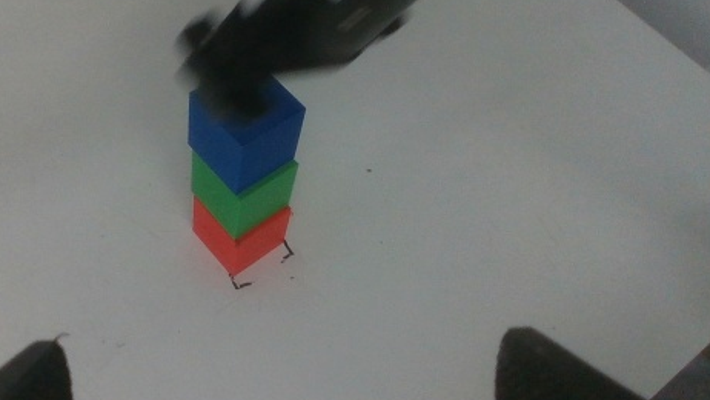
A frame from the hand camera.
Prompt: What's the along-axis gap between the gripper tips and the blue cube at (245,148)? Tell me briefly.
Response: The gripper's remaining advance to be level with the blue cube at (245,148) is 26.7cm.

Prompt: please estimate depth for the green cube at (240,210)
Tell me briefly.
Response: The estimated depth of the green cube at (240,210) from the camera is 43.5cm.

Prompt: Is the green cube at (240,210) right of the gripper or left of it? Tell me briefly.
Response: Aligning the TCP with the green cube at (240,210) requires a shift to the left.

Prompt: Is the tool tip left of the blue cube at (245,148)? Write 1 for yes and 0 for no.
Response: 0

